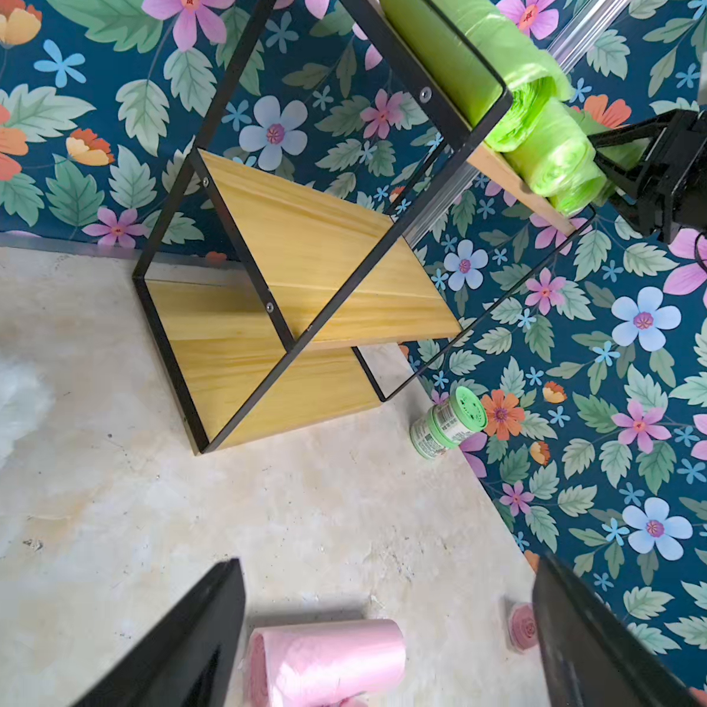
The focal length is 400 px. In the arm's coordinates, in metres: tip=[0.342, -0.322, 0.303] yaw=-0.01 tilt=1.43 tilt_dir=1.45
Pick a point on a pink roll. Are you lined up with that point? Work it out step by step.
Pink roll: pixel (315, 664)
Where the gripper would land if it went straight down: below the image
Error right in the image ~ 0.120 m
Error up in the image ~ 0.065 m
Image right, in the arm's axes = (cos(yaw), sin(yaw)) = (cos(-0.01), sin(-0.01)) = (1.000, -0.010)
Image up, in the arm's axes = (-sin(yaw), cos(yaw)) = (0.010, 1.000)
Move = error right * image right + error up * image up = 0.120 * (1.000, -0.010) + 0.065 * (0.010, 1.000) = (0.121, 0.064) m
Goal = tip + move = (0.342, -0.322) + (0.121, 0.064) = (0.463, -0.258) m
Distance to move = sqrt(0.121**2 + 0.064**2) = 0.137 m
Lined up (within 0.02 m)? 0.137 >= 0.02, so no
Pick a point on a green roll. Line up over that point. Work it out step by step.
Green roll: pixel (547, 160)
Where the gripper would land if it went straight down: below the image
Error right in the image ~ 0.056 m
Error up in the image ~ 0.243 m
Image right, in the arm's axes = (cos(yaw), sin(yaw)) = (cos(-0.01), sin(-0.01)) = (1.000, -0.010)
Image up, in the arm's axes = (-sin(yaw), cos(yaw)) = (0.010, 1.000)
Move = error right * image right + error up * image up = 0.056 * (1.000, -0.010) + 0.243 * (0.010, 1.000) = (0.058, 0.242) m
Goal = tip + move = (0.342, -0.322) + (0.058, 0.242) = (0.400, -0.080) m
Distance to move = sqrt(0.058**2 + 0.242**2) = 0.249 m
Lined up already (within 0.02 m)? 0.249 >= 0.02, so no
